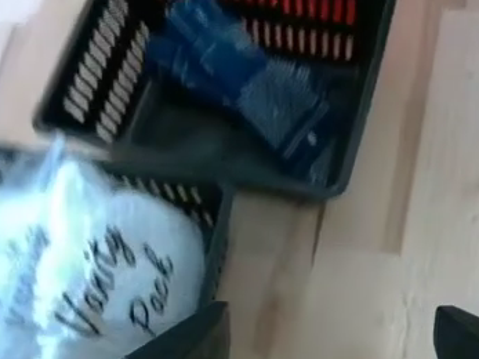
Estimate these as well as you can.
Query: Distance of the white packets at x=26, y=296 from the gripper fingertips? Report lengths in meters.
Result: The fingertips are 0.132 meters from the white packets at x=26, y=296.
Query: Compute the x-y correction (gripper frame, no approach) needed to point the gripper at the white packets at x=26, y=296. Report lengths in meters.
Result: Aligning the claw with the white packets at x=26, y=296 in the gripper frame takes 0.115 meters left and 0.023 meters down.
